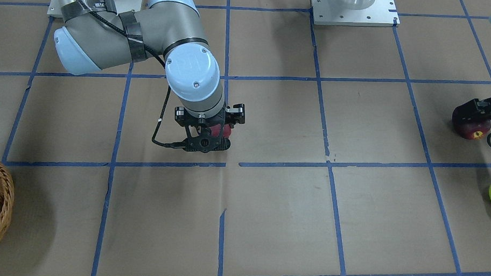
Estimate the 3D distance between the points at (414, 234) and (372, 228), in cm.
8.9
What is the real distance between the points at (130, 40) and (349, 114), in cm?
57.3
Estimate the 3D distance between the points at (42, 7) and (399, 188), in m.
1.06
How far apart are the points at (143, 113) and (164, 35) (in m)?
0.37
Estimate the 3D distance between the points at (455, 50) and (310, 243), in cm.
68.5
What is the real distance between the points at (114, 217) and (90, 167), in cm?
13.0
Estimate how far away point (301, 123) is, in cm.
91.2
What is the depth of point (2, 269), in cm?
72.1
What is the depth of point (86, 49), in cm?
55.8
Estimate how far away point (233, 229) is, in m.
0.78
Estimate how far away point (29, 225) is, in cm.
76.9
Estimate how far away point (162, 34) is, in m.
0.58
